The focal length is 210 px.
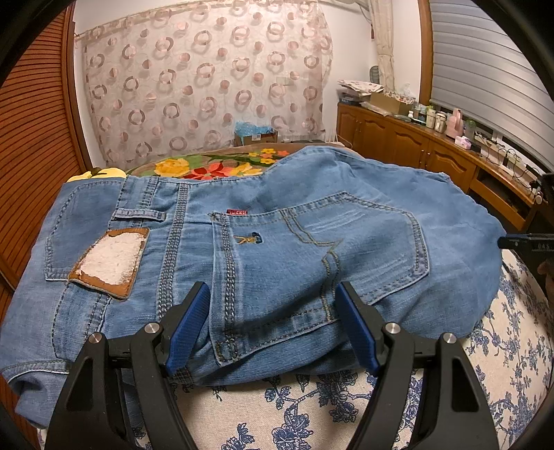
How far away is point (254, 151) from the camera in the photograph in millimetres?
1186

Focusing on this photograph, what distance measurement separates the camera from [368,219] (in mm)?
162

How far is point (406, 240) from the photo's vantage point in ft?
0.45

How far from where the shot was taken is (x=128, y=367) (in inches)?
2.25

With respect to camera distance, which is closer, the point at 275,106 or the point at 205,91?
the point at 205,91

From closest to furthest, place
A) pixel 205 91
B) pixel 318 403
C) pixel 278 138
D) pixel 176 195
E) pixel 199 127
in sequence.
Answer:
pixel 318 403
pixel 176 195
pixel 205 91
pixel 199 127
pixel 278 138

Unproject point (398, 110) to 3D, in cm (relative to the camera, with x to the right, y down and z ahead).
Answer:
(97.9, -94.8, 124.9)

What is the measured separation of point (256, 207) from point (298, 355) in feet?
0.50

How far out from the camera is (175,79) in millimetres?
1280

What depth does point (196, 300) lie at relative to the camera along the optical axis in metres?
0.09

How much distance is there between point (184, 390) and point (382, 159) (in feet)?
6.14

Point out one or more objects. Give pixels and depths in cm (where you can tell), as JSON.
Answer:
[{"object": "patterned curtain", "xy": [208, 80], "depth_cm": 138.2}, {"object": "slatted wooden door", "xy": [31, 138]}, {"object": "back pocket", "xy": [364, 242], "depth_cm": 13.8}]

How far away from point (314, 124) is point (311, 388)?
84.59 inches

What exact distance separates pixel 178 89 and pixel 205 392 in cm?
192.0

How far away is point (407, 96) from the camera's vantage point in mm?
1357

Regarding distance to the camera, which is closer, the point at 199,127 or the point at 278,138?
the point at 199,127

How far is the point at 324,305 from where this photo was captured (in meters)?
0.11

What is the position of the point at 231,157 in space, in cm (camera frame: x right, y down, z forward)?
(-22.1, -41.7, 111.7)
